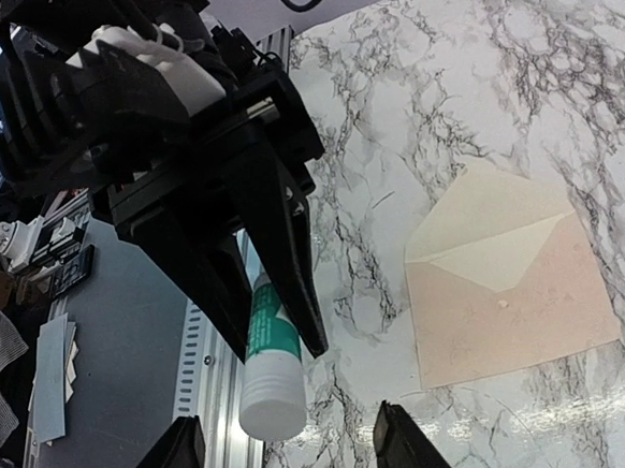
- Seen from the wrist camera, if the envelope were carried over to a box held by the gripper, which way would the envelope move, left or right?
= left
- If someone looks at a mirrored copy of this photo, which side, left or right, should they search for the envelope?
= left
